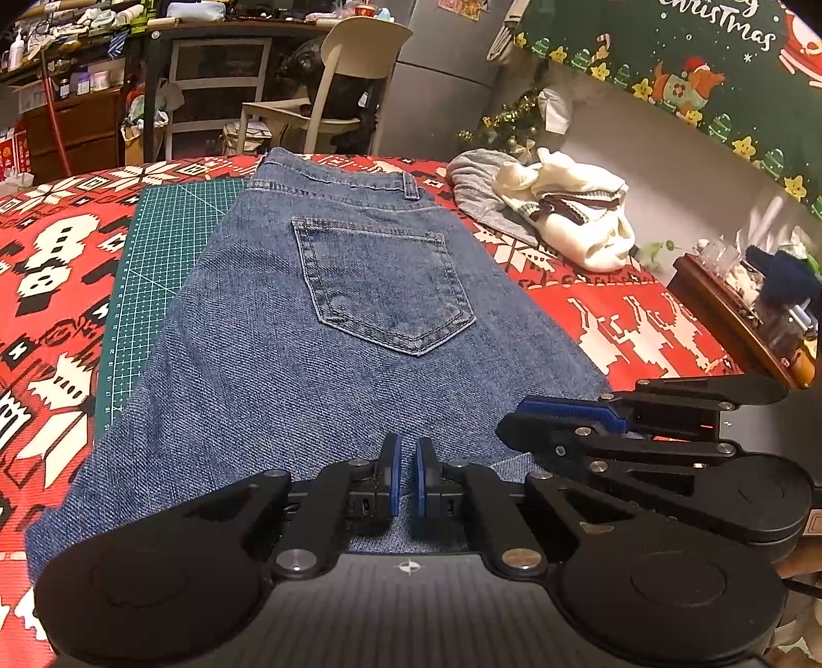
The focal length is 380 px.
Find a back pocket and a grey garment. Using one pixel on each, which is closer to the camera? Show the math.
Back pocket: at (386, 286), depth ≈ 23.9 cm
Grey garment: at (472, 172), depth ≈ 42.5 cm
Depths: 23.9 < 42.5
Closer: back pocket
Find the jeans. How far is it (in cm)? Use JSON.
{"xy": [340, 312], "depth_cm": 21.2}
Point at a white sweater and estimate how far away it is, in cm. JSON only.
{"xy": [572, 202], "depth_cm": 39.7}
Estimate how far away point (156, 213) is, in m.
0.264
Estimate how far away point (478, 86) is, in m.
1.395
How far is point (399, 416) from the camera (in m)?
0.175
